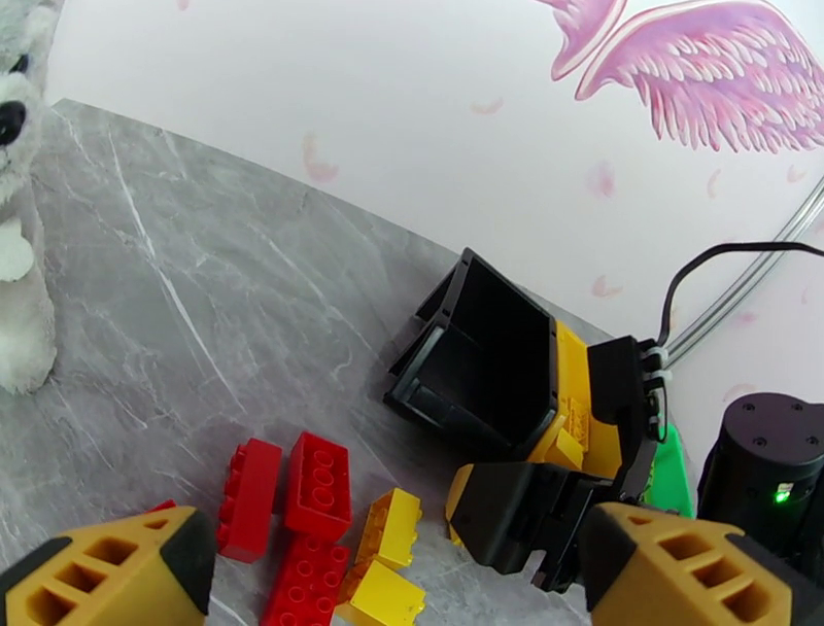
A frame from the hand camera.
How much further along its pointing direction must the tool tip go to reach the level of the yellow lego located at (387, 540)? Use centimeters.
8.4
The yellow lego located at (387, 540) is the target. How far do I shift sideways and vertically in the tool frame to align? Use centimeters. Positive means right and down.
-0.8, 12.7
